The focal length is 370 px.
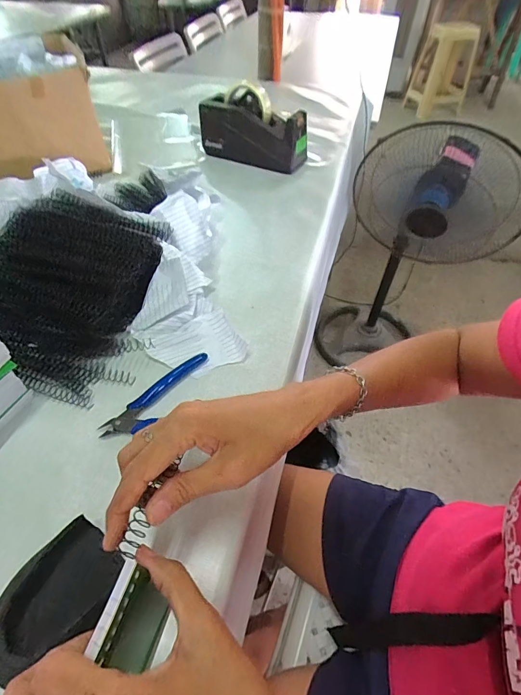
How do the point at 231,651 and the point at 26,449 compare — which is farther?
the point at 26,449

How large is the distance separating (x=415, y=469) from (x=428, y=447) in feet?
0.27

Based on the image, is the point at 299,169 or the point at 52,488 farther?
the point at 299,169

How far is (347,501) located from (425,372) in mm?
231

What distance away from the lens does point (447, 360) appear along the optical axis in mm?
353

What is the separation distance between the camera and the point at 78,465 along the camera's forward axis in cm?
32.8

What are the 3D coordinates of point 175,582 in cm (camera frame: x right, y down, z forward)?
(-4.9, 13.7, 21.5)

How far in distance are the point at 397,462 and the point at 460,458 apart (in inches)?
7.62

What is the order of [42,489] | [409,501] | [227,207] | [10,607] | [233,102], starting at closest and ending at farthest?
[10,607]
[42,489]
[409,501]
[227,207]
[233,102]

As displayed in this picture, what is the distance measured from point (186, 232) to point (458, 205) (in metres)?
0.67

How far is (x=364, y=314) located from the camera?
4.876 ft

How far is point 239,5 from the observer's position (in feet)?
6.22

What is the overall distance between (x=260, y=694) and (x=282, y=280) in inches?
15.59

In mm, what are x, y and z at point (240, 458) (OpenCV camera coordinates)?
(-13, 72, 239)

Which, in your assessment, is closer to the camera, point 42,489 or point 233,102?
point 42,489

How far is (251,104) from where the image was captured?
654mm

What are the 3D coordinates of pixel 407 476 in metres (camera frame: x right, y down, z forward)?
(0.456, 0.401, 1.149)

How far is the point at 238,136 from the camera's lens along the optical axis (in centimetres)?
66.5

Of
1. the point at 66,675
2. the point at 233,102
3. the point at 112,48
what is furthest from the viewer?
the point at 112,48

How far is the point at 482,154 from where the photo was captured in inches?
28.90

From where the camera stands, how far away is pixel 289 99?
39.87 inches

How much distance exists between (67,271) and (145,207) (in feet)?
0.79

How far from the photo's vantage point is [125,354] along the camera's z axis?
0.40 metres
